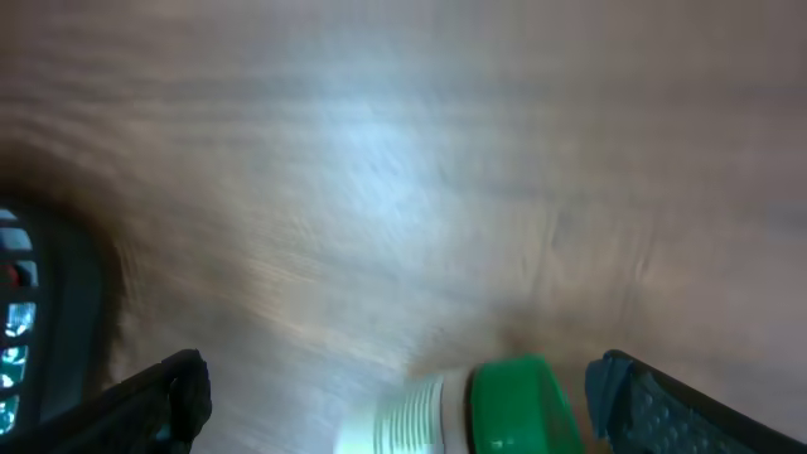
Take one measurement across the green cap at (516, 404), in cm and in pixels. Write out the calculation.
Actual size: about 3.8 cm
Edge pixels: (465, 404), (569, 404)
Apparent size = 569 - 465 = 104 px
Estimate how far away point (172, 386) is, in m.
0.08
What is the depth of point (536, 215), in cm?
18.7
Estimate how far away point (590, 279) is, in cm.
17.7
